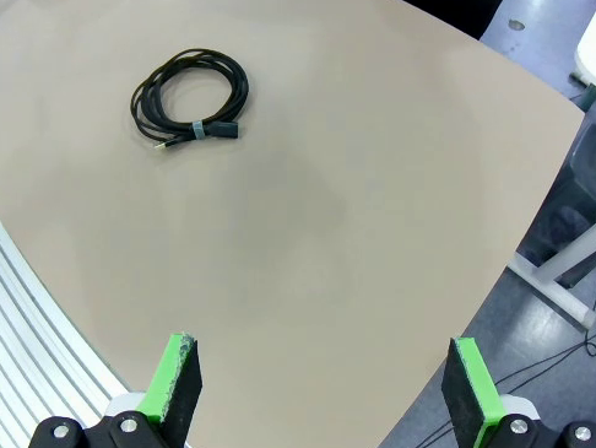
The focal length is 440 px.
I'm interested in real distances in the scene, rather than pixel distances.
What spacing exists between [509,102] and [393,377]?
0.36m

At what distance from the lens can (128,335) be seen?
42.2 cm

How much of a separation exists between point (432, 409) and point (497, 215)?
831 mm

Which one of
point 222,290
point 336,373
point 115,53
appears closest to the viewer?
point 336,373

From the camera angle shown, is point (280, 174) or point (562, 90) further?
point (562, 90)

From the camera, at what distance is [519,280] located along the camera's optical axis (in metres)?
1.22

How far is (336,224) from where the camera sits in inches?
17.87

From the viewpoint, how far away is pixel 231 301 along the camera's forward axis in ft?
1.41

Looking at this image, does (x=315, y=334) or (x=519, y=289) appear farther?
(x=519, y=289)

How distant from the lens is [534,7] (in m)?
1.68

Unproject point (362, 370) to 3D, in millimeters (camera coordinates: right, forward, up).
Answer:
(59, 397, -136)

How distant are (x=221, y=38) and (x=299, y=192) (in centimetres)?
26.1

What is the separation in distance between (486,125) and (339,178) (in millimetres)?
192

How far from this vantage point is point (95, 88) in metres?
0.55

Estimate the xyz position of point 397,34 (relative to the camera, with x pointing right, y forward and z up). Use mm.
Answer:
(133, 550, 253)

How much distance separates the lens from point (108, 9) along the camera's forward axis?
619 millimetres

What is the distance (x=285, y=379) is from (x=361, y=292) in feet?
0.36

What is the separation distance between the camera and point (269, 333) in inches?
16.39

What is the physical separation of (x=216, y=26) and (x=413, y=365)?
1.646ft

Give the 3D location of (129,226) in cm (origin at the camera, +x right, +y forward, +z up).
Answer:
(-18.6, 46.8, -0.3)

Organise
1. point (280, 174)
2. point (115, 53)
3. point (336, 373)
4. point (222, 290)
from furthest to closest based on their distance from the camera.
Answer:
1. point (115, 53)
2. point (280, 174)
3. point (222, 290)
4. point (336, 373)

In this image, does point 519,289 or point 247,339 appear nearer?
point 247,339

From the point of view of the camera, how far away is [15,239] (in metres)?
0.47
